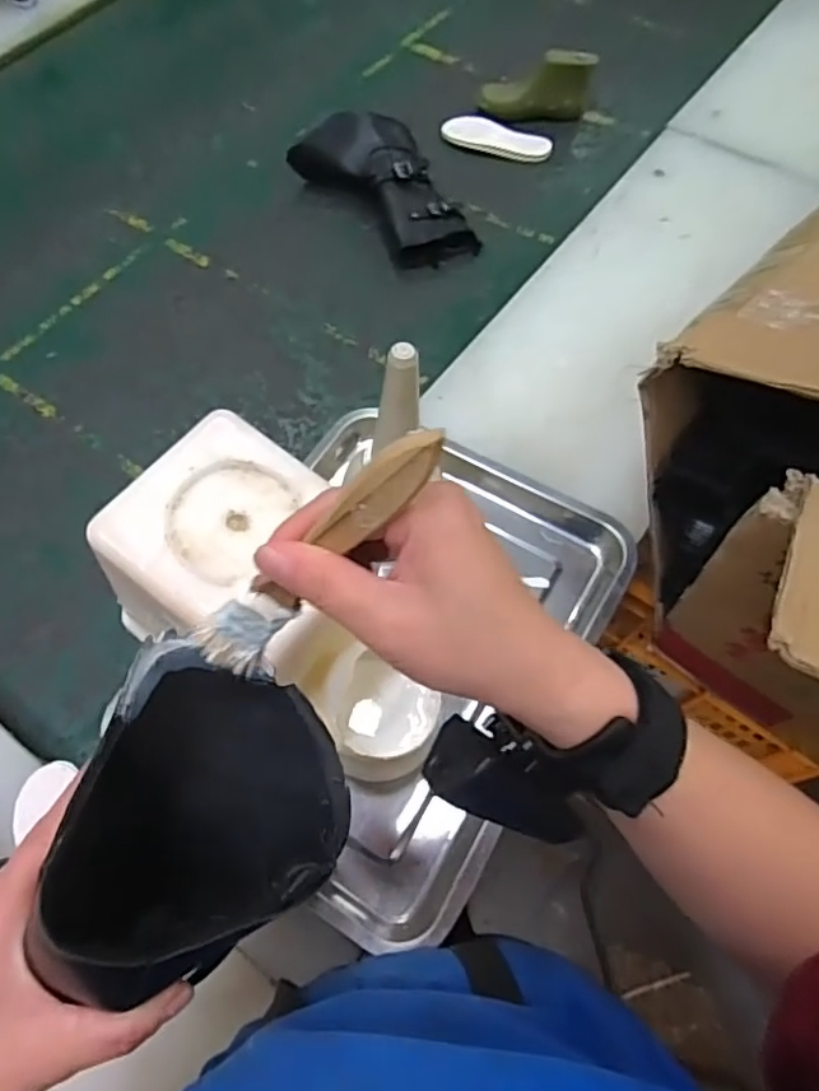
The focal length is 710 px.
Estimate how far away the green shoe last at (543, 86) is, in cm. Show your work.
Opposite edges: (479, 91), (590, 88)
Real size ≈ 14.8 cm
Size in pixels = √((590 - 479)² + (91 - 88)²) = 111 px
Distance from the camera = focal length · real size / size in pixels = 710 · 14.8 / 111 = 94.7 cm
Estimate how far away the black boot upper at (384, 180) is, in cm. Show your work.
Opposite edges: (324, 119), (475, 256)
Real size ≈ 24.8 cm
Size in pixels = √((475 - 324)² + (256 - 119)²) = 204 px
Distance from the camera = focal length · real size / size in pixels = 710 · 24.8 / 204 = 86.3 cm
